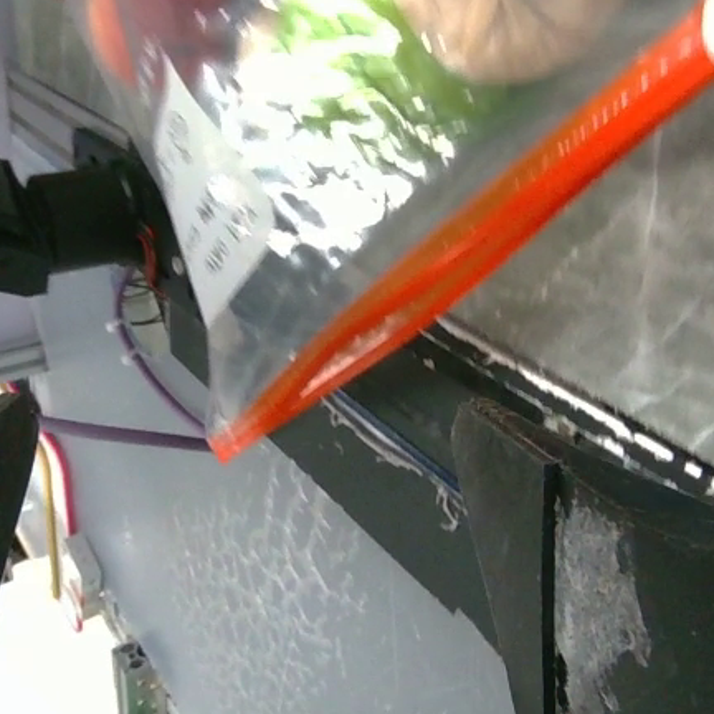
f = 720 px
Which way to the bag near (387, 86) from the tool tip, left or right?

Right.

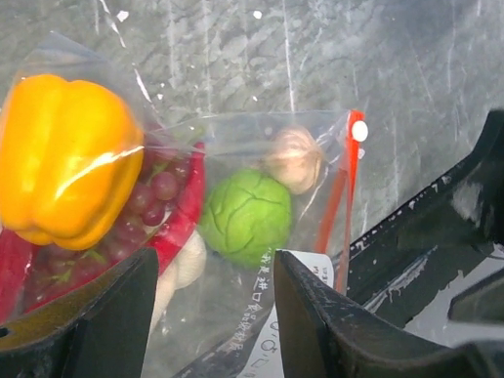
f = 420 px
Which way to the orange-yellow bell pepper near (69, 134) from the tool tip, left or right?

Left.

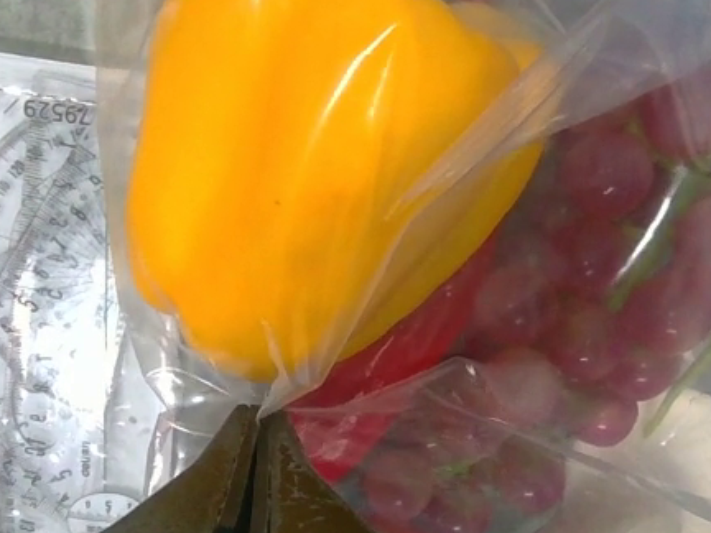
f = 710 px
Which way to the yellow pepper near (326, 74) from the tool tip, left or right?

Right.

